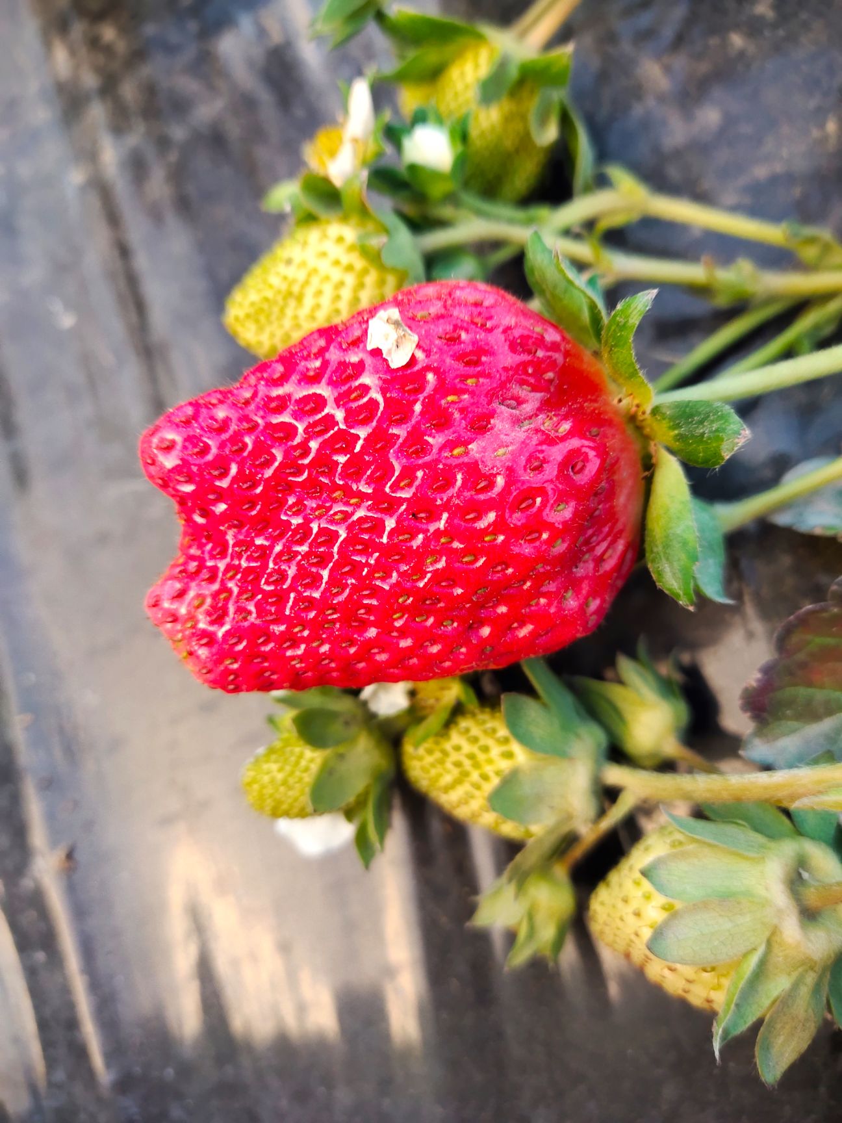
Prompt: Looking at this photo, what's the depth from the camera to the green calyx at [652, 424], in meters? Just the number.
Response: 0.116

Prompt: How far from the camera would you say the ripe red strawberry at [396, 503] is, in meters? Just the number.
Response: 0.116

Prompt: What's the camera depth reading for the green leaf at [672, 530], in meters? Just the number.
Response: 0.115

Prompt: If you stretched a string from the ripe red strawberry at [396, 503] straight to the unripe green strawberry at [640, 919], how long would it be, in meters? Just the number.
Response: 0.057

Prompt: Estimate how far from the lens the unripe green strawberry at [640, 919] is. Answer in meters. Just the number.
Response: 0.125

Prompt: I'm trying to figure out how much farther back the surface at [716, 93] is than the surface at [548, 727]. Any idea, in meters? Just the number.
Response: 0.022

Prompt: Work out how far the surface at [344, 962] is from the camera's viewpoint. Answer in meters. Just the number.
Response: 0.180

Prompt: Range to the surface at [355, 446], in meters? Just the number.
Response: 0.116

